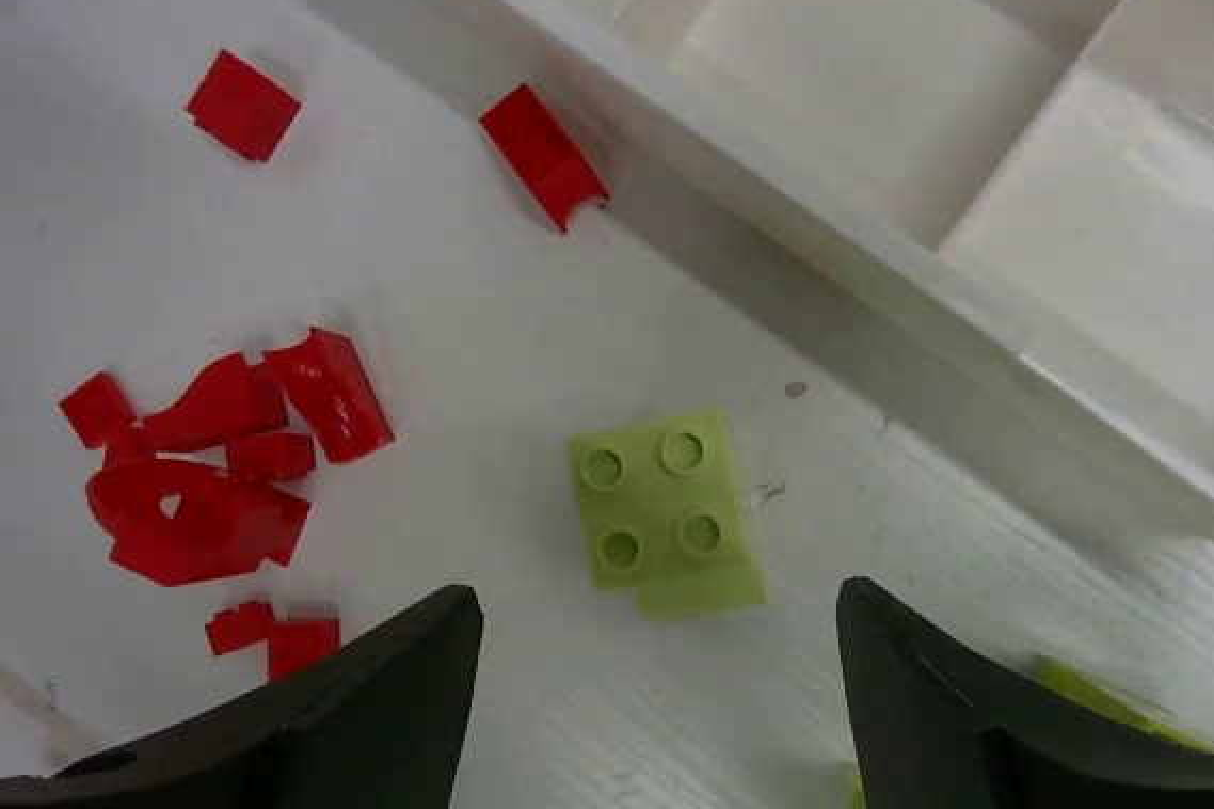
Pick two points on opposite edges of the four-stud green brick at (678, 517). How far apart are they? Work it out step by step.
Actual span: about 3.2 cm
Edge pixels: (583, 539), (741, 503)
Span in pixels = sqrt((741 - 583)^2 + (539 - 503)^2) = 162 px
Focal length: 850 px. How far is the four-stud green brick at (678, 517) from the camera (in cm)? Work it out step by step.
Depth = focal length * actual span / span in pixels = 850 * 3.2 / 162 = 16.8 cm
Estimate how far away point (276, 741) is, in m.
0.080
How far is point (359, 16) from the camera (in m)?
0.227
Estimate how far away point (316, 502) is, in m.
0.231
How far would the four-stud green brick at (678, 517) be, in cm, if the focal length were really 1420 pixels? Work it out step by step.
Depth = focal length * actual span / span in pixels = 1420 * 3.2 / 162 = 28.0 cm
